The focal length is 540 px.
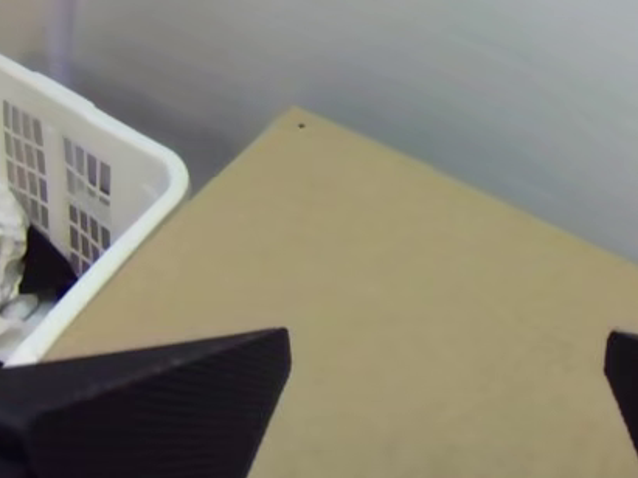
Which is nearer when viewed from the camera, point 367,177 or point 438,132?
point 367,177

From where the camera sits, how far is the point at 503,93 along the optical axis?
0.51 metres

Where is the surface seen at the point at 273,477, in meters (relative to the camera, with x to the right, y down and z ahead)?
(-0.032, 0.138, 0.293)

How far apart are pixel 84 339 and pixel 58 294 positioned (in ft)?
1.02

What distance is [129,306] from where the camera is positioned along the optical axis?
355mm

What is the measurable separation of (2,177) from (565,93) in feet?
2.22

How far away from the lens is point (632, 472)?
315mm

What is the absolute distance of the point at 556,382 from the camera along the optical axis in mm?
366

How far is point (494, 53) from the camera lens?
487mm

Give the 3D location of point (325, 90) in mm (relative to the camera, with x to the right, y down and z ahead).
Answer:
(4, -168, 596)

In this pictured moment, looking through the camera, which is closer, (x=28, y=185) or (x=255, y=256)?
(x=255, y=256)

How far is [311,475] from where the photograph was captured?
29.7 cm

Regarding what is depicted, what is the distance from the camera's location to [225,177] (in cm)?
46.0

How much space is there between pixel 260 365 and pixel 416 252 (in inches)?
13.97

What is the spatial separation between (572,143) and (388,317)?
292mm

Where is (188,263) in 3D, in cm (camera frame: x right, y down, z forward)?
(-9.8, 1.8, 39.2)

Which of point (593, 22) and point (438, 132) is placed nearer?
point (593, 22)

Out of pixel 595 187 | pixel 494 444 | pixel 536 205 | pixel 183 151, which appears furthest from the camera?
pixel 183 151

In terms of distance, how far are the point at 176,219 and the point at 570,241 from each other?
366 mm

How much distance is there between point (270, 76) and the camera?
61.4 centimetres

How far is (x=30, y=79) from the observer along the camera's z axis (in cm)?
51.1

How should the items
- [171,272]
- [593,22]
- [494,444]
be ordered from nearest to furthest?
[494,444], [171,272], [593,22]

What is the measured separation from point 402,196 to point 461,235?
6.5cm
